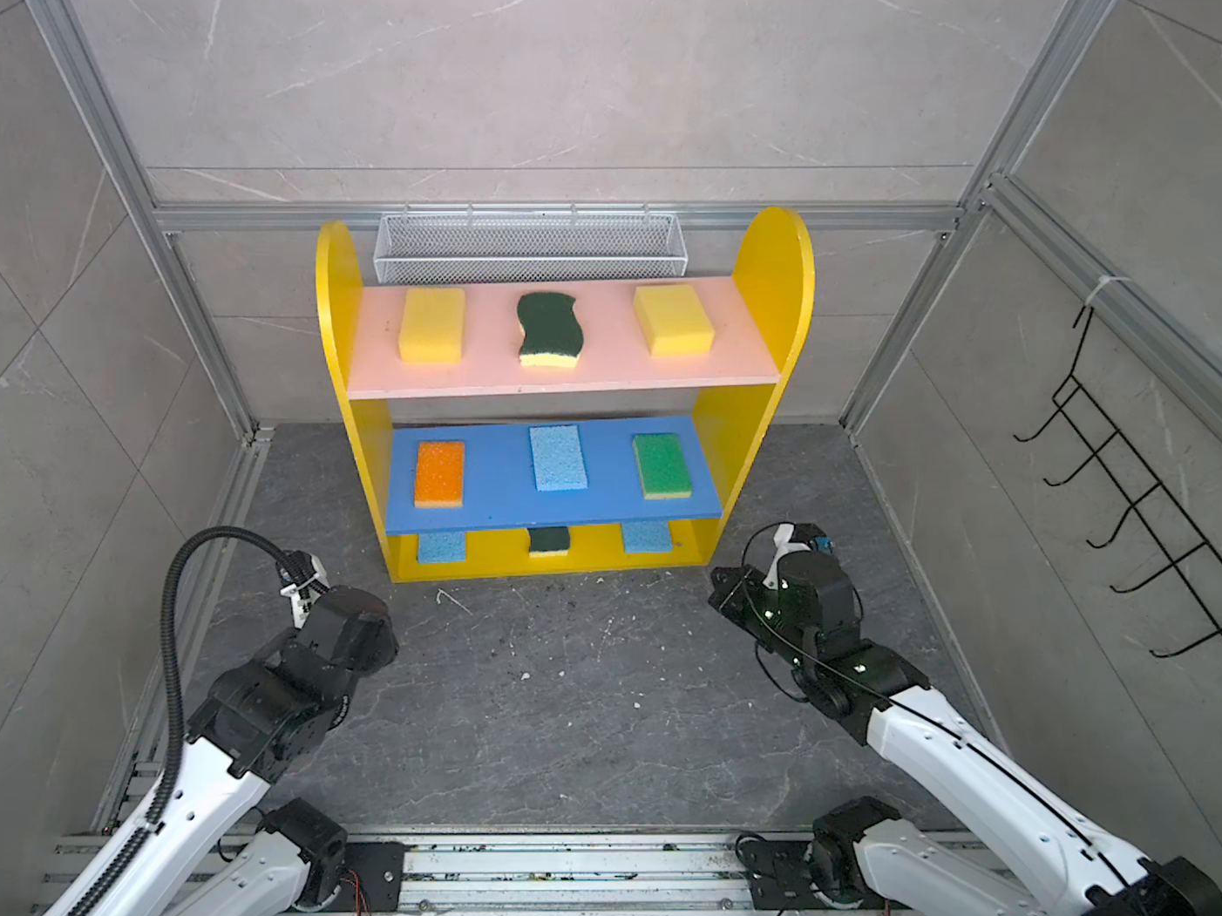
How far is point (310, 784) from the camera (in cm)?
82.1
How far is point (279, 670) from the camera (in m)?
0.545
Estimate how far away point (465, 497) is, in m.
0.936
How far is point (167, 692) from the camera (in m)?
0.479
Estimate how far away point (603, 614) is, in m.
0.973
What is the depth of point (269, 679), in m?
0.513
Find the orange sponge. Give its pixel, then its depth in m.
(439, 466), 0.956 m
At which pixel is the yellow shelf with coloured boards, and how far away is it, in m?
(575, 426), 1.006 m
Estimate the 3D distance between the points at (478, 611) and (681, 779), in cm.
36.5
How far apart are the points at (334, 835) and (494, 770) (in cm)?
23.5
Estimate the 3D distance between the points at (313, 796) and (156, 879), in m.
0.417
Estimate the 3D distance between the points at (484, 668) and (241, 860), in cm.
39.1
